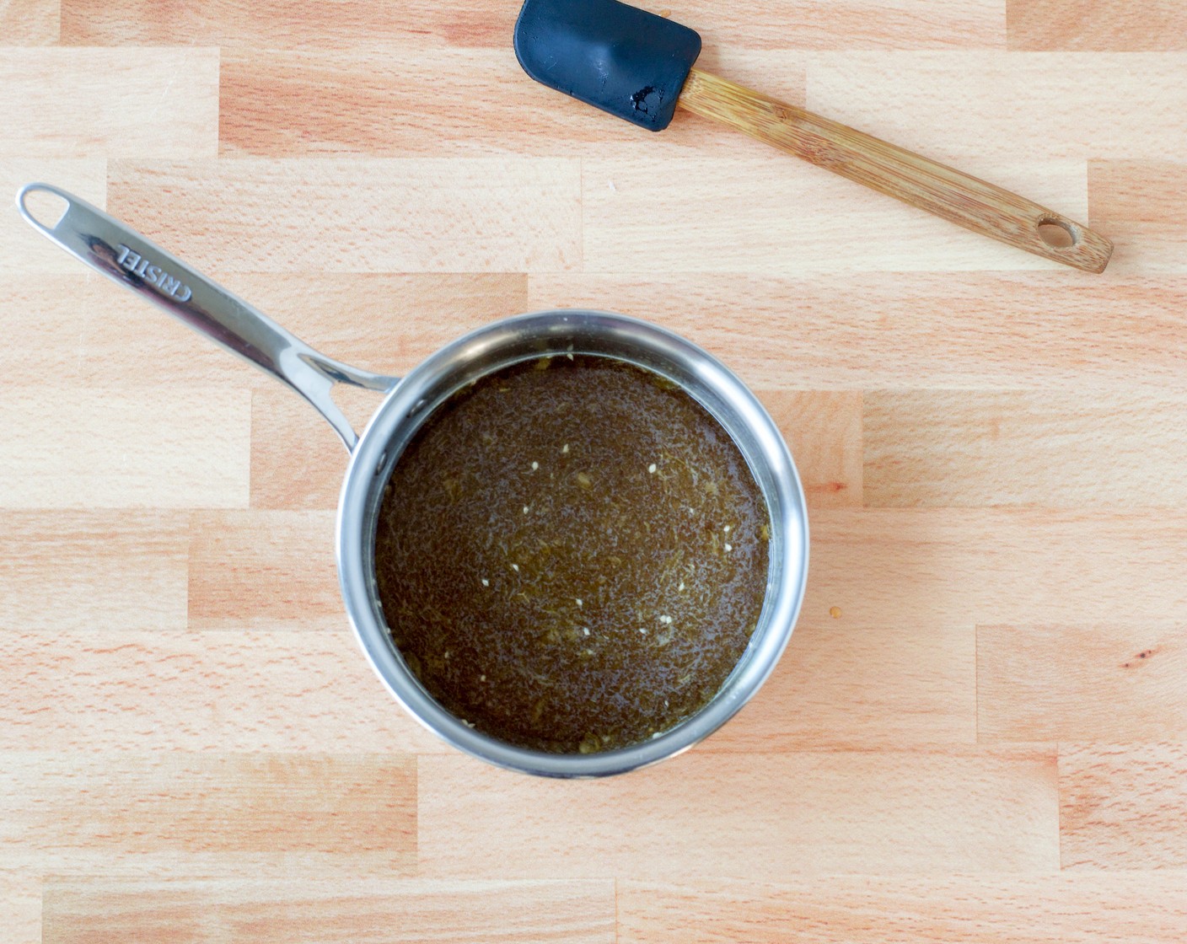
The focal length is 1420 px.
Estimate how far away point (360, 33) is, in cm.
59.9
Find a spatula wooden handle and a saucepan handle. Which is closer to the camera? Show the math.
Spatula wooden handle: pixel (898, 172), depth ~ 58.4 cm
Saucepan handle: pixel (198, 302), depth ~ 50.3 cm
Depths: 50.3 < 58.4
Closer: saucepan handle
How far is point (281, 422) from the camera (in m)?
0.589
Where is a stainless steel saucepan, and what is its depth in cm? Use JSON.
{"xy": [421, 404], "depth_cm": 53.3}
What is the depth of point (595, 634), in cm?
54.1
